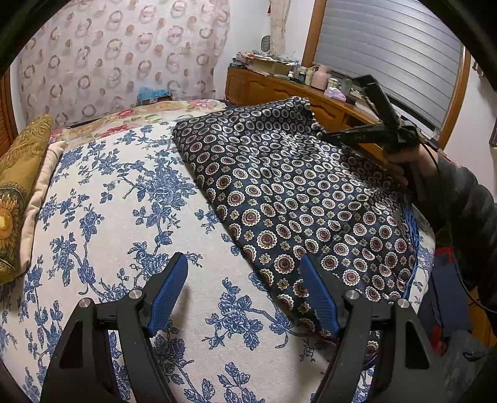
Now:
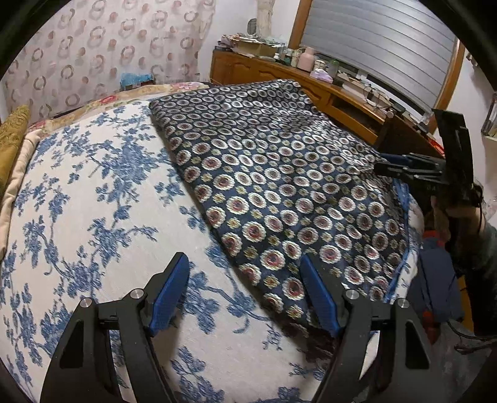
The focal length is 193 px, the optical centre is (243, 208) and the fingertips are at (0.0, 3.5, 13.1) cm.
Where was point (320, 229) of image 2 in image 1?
[339, 255]
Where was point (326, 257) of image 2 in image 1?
[348, 280]
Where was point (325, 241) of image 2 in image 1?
[345, 266]
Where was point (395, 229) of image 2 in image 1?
[404, 247]
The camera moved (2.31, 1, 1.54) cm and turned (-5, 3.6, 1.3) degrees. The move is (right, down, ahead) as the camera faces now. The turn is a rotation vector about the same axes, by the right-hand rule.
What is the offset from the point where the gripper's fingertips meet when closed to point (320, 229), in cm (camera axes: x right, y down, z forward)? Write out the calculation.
In image 1: (339, 255)
Lens distortion: too large to triangulate
Depth: about 15.4 cm
Right of the camera: about 6.6 cm
Down from the camera: about 1.8 cm
Offset = (right, down, depth) - fingertips = (6.6, 1.8, 15.4) - (0.0, 3.5, 13.1) = (6.6, -1.7, 2.3) cm
Between the fingers? no
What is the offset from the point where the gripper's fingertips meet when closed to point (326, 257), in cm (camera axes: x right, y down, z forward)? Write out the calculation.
In image 1: (348, 280)
Lens distortion: too large to triangulate
Depth: about 13.7 cm
Right of the camera: about 6.5 cm
Down from the camera: about 3.8 cm
Offset = (right, down, depth) - fingertips = (6.5, 3.8, 13.7) - (0.0, 3.5, 13.1) = (6.5, 0.3, 0.6) cm
Between the fingers? no
